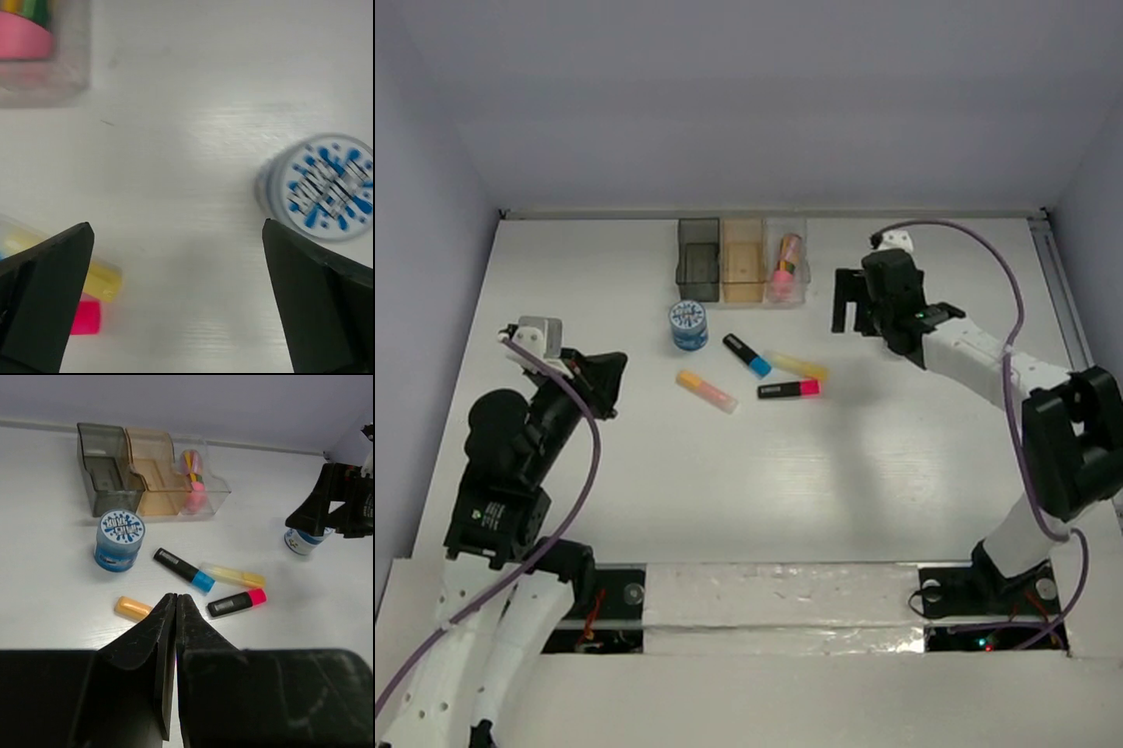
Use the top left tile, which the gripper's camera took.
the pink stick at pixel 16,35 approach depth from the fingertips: 13.6 cm
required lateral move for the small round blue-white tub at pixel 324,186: right
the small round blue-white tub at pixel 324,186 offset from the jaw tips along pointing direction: 3.4 cm
